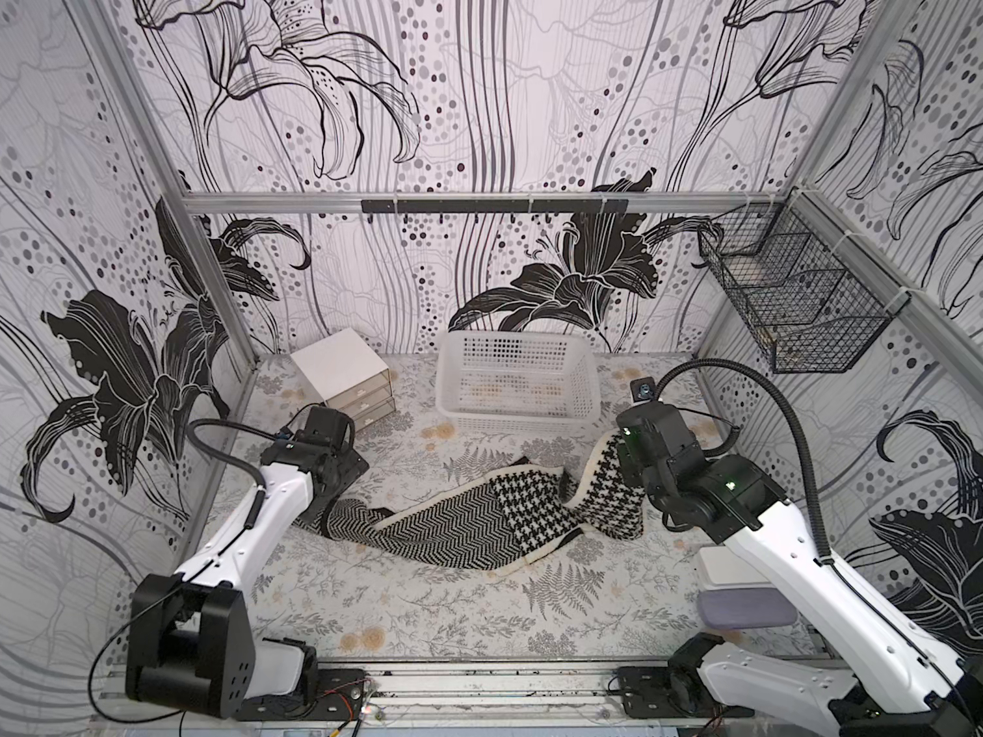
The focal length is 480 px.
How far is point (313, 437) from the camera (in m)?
0.67
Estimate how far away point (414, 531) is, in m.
0.92
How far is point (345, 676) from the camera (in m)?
0.78
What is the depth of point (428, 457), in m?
1.05
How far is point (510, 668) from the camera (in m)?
0.78
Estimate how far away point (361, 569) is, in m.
0.89
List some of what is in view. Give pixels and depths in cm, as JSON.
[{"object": "white plastic perforated basket", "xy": [490, 382], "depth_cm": 117.2}]
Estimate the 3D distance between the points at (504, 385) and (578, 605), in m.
0.52
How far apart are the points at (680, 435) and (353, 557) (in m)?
0.64
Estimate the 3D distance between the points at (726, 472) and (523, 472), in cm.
52.2
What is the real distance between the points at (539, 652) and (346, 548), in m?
0.39
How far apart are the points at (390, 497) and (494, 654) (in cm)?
35.3
